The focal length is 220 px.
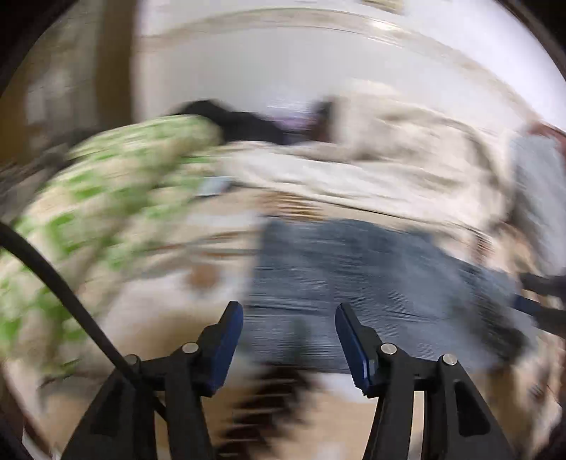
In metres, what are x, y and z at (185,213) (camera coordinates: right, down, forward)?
(-0.163, -0.057, 0.322)

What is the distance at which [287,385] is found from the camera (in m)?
0.162

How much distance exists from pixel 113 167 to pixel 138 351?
0.196 metres

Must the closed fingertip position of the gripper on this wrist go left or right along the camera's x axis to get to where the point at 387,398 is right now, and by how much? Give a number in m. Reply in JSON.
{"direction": "right", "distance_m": 0.031}

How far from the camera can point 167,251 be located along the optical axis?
10.52 inches

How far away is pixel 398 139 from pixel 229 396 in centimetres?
61.1

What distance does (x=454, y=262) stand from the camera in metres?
0.300

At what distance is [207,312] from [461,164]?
718 mm

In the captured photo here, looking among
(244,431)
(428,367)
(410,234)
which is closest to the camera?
(428,367)

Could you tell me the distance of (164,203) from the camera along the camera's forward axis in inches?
10.94

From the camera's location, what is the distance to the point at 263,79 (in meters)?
0.669

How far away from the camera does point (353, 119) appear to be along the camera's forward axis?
42.4 centimetres

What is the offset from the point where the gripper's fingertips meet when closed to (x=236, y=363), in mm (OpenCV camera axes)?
(-44, 68, 41)

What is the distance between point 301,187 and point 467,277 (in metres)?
0.363

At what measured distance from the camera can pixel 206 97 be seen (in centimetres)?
74.3

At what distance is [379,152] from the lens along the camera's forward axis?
1.563ft

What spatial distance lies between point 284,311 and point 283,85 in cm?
83.9

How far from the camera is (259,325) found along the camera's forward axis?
204 mm

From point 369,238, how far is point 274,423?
25.2cm

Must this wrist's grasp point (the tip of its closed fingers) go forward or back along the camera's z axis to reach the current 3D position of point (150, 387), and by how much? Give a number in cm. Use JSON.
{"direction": "back", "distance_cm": 7.4}

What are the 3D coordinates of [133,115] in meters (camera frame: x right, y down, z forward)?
(-0.727, -0.635, 0.693)

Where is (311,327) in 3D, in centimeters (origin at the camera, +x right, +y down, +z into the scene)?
(2.5, 7.8, 20.7)

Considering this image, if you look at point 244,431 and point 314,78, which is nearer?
point 244,431

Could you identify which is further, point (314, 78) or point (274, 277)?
point (314, 78)

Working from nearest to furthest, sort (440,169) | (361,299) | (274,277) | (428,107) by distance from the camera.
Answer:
(361,299), (274,277), (440,169), (428,107)

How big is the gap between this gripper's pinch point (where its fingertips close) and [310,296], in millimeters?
103

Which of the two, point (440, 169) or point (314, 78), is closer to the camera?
point (440, 169)
